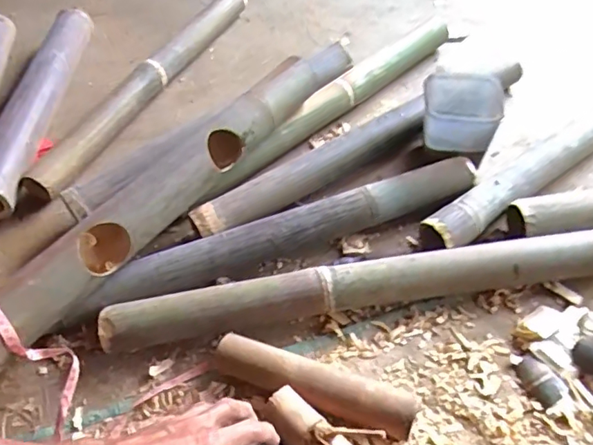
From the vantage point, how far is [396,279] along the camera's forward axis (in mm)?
658

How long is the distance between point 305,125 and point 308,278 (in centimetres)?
30.3

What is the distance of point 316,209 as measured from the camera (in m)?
0.744

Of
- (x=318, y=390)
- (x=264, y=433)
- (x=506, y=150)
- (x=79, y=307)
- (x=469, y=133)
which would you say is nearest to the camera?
(x=264, y=433)

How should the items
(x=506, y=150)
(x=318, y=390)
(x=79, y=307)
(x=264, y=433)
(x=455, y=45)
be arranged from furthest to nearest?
(x=455, y=45), (x=506, y=150), (x=79, y=307), (x=318, y=390), (x=264, y=433)

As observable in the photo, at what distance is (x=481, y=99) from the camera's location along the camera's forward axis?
808mm

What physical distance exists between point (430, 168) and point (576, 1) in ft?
2.267

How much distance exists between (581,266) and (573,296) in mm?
42

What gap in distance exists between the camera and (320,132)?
2.930ft

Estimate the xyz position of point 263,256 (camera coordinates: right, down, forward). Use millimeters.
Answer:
(-45, 46, 735)

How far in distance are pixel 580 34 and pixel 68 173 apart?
3.464ft

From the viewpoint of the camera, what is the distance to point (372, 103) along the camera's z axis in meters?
0.930

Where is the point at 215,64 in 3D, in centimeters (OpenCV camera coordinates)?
(-15.5, -30.2, 102.0)

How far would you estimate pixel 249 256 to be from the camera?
72.1 cm

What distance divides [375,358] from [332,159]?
1.001 feet

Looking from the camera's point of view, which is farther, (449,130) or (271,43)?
(271,43)

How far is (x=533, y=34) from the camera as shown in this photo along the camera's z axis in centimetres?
113.2

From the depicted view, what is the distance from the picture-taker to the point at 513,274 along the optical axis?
662mm

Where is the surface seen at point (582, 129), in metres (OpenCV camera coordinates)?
(0.420, -0.137, 0.785)

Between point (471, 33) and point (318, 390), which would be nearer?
point (318, 390)

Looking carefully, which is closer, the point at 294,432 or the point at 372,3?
the point at 294,432

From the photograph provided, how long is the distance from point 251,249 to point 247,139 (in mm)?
163

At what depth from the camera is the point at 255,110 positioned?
0.766 m
